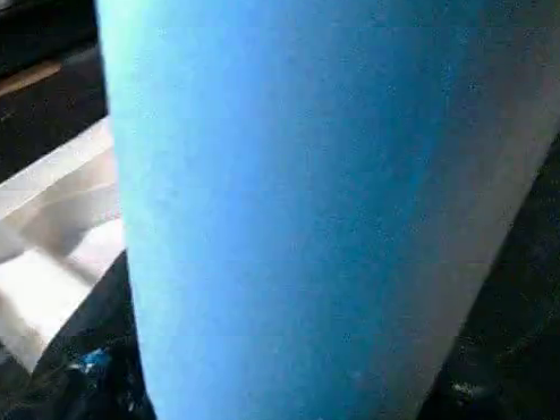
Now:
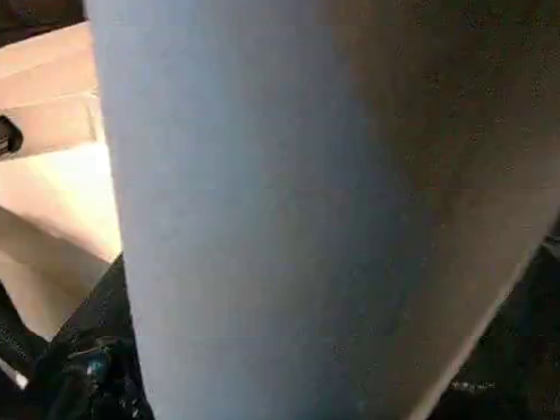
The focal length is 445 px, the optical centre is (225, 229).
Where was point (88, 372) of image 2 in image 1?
on the gripper
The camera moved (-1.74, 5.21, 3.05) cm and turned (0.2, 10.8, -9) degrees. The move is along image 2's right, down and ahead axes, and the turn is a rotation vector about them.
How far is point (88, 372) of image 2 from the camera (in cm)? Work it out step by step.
In image 1: it moves with the camera, so can't triangulate
Depth by eye ≈ 7.0 cm
